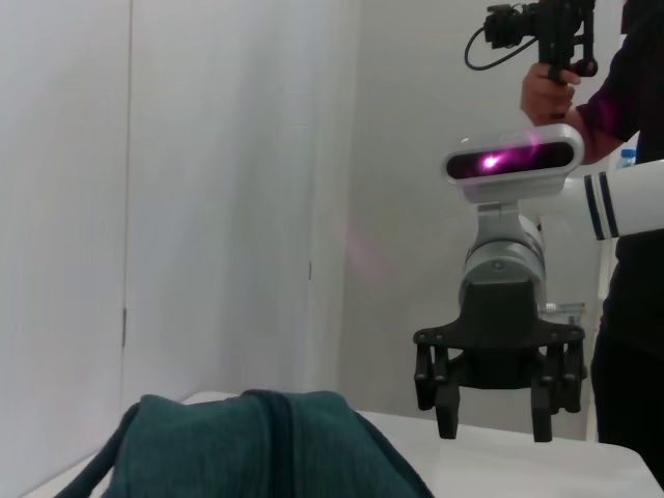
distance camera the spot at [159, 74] Approximately 0.741 m
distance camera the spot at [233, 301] Approximately 1.008 m
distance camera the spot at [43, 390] Approximately 0.582 m
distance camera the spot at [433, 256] Approximately 1.814 m
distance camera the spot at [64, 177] Approximately 0.590 m
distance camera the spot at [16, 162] Approximately 0.529 m
